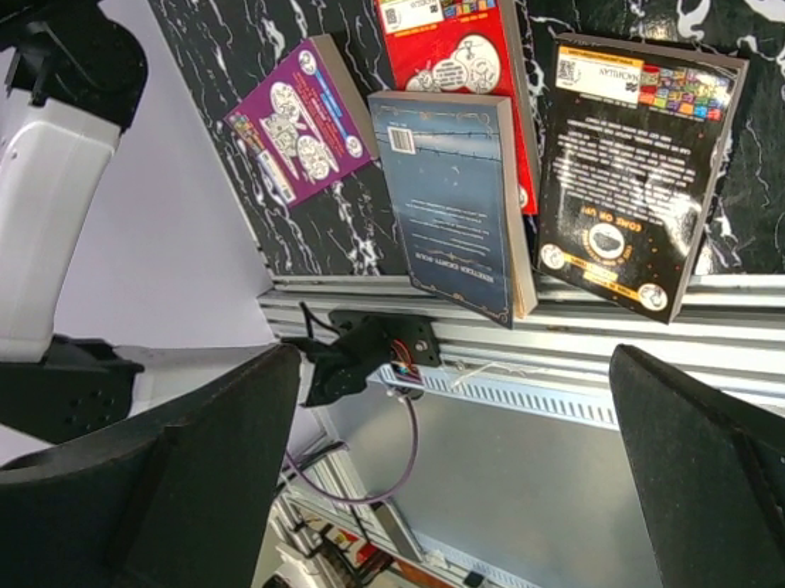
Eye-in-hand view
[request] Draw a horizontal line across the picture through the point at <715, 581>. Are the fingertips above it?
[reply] yes
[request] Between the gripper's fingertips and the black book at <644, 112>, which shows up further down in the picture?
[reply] the gripper's fingertips
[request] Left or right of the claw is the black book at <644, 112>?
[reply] right
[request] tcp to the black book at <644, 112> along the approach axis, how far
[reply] 24.8 centimeters
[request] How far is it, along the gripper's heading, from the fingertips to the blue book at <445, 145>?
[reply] 31.4 centimeters
